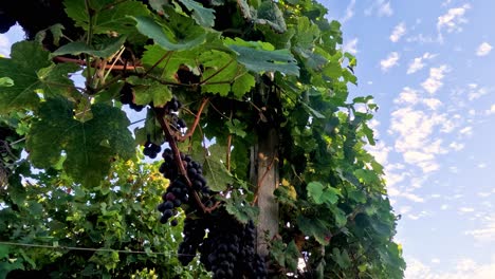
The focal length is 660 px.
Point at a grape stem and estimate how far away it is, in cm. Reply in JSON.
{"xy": [179, 159], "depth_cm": 107.9}
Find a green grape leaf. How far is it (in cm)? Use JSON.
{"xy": [79, 140], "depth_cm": 89.5}
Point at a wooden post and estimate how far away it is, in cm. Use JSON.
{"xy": [267, 186], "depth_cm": 131.6}
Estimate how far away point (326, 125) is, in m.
1.376
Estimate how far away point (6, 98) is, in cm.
88.6
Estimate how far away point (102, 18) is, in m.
0.812
